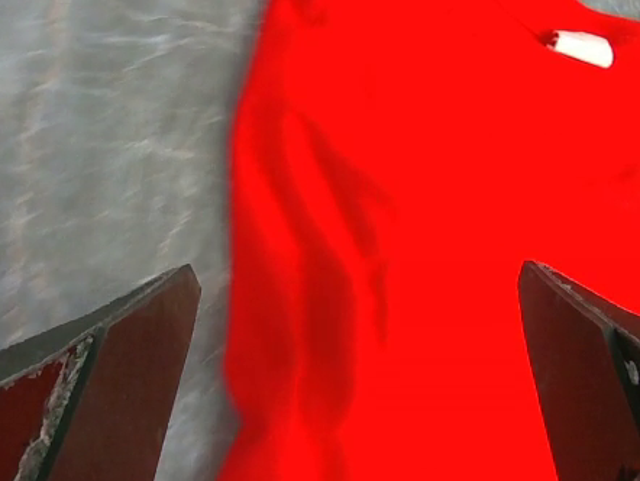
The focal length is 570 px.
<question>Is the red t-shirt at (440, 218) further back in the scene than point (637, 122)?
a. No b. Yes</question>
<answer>a</answer>
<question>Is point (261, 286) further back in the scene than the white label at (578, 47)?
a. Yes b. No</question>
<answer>b</answer>
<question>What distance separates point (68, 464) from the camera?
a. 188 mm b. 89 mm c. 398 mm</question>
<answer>b</answer>
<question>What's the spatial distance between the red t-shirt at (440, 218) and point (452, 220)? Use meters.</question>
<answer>0.005 m</answer>
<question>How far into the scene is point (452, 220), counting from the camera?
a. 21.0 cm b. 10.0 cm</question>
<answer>a</answer>
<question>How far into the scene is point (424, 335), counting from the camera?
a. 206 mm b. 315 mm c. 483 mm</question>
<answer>a</answer>
